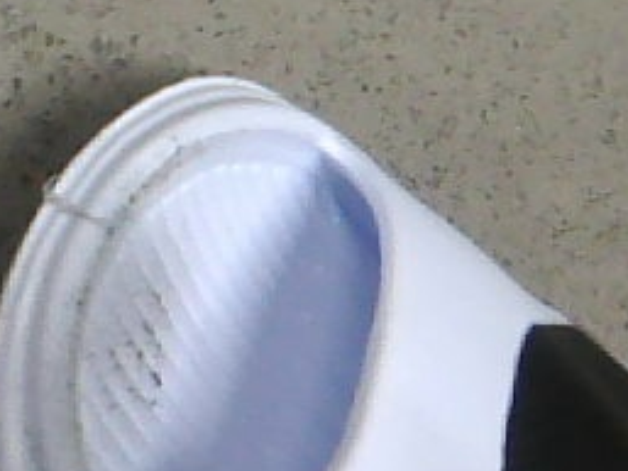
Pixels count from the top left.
**Question:** Measured from the camera, is the spot at (x=621, y=13) farther than the spot at (x=72, y=86)?
A. Yes
B. No
**Answer:** A

**Question:** Estimate the distance between the camera and the spot at (x=482, y=333).
A. 310 mm
B. 203 mm
C. 723 mm
D. 473 mm
**Answer:** B

**Question:** the spot at (x=472, y=291) further than 300 mm from cam
A. No
B. Yes
**Answer:** A

**Question:** The spot at (x=120, y=184) and the spot at (x=309, y=52): which one is nearer to the camera?
A. the spot at (x=309, y=52)
B. the spot at (x=120, y=184)
**Answer:** B

**Question:** What is the depth value of the spot at (x=125, y=428)?
A. 174 mm
B. 124 mm
**Answer:** A

**Question:** How far is it from the spot at (x=309, y=52) over to the spot at (x=482, y=333)?
A. 49 mm
B. 32 mm
C. 74 mm
**Answer:** C

